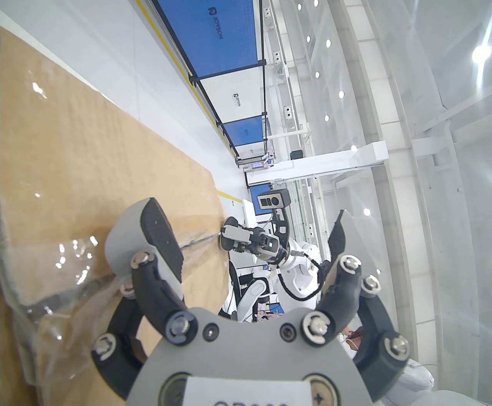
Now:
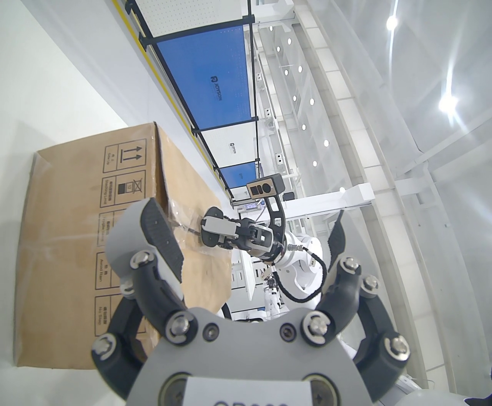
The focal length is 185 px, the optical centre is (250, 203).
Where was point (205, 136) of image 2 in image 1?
[205, 85]
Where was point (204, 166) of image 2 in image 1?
[205, 121]
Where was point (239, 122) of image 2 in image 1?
[244, 67]
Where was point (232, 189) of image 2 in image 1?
[237, 147]
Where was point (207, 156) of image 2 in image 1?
[208, 110]
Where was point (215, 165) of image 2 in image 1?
[218, 120]
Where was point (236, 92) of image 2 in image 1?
[239, 27]
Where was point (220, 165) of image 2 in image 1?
[223, 120]
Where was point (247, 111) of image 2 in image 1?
[253, 54]
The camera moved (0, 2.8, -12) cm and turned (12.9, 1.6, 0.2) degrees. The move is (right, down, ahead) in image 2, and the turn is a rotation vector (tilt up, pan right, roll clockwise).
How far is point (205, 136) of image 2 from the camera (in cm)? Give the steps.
Same point in image 1: (205, 85)
Lens distortion: small
Without the rotation = (205, 85) rotated by (-12.9, -1.6, -0.2) degrees = (204, 137)
Disparity in x = 204 - 205 = -1 px, too small to triangulate
Estimated depth ≈ 335.9 cm
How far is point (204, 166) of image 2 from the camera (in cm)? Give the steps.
Same point in image 1: (205, 121)
Lens distortion: small
Without the rotation = (205, 121) rotated by (-12.9, -1.6, -0.2) degrees = (203, 167)
Disparity in x = 203 - 204 = -1 px, too small to triangulate
Estimated depth ≈ 368.0 cm
